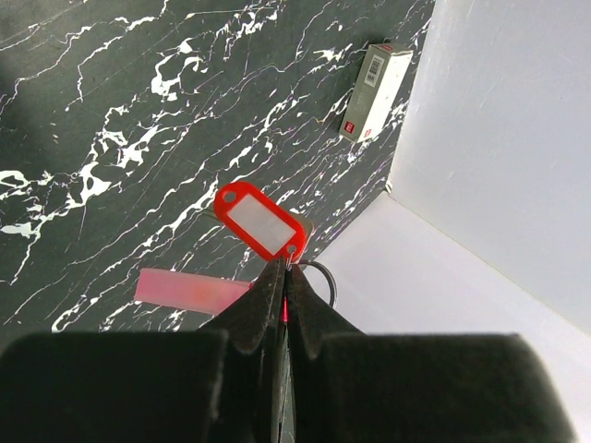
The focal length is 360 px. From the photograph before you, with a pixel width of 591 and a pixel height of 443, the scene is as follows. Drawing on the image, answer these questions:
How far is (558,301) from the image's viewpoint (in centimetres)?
71.0

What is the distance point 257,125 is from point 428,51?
352mm

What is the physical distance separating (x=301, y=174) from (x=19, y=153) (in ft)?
1.055

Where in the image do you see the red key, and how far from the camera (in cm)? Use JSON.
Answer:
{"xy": [260, 221], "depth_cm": 16.1}

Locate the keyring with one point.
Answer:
(328, 278)

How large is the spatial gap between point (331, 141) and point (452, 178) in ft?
1.114

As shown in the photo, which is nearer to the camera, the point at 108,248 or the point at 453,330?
the point at 108,248

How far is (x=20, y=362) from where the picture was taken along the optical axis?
0.032m

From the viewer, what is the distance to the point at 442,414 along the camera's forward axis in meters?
0.029

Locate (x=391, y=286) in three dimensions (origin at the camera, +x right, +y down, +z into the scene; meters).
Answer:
(0.218, 0.132, 0.764)

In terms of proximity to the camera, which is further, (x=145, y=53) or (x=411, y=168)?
(x=411, y=168)

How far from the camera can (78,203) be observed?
247 mm

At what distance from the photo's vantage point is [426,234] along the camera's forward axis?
2.694ft

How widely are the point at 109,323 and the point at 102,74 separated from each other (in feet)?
0.810

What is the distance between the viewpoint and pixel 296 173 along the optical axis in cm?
46.2

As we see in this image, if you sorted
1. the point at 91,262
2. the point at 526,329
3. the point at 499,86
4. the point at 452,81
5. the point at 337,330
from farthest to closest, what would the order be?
1. the point at 526,329
2. the point at 452,81
3. the point at 499,86
4. the point at 91,262
5. the point at 337,330

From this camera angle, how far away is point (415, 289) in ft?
2.489

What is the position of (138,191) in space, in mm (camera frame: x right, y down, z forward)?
(-117, -25, 282)

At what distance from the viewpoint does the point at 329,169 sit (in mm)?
528
